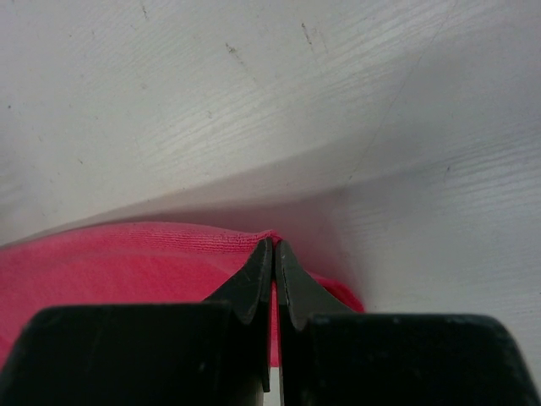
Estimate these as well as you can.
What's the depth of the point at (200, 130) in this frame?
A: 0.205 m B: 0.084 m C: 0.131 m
A: 0.205 m

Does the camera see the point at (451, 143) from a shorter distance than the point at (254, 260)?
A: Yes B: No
B: No

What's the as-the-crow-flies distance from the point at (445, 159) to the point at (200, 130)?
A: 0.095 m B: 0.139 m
B: 0.139 m

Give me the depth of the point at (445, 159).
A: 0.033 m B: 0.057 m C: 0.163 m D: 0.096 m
C: 0.163 m

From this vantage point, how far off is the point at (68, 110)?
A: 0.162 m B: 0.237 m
B: 0.237 m

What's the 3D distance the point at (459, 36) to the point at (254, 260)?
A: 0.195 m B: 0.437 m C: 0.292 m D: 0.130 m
D: 0.130 m

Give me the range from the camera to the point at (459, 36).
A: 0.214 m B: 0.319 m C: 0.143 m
C: 0.143 m

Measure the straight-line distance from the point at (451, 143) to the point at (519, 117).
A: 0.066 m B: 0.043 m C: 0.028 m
C: 0.028 m

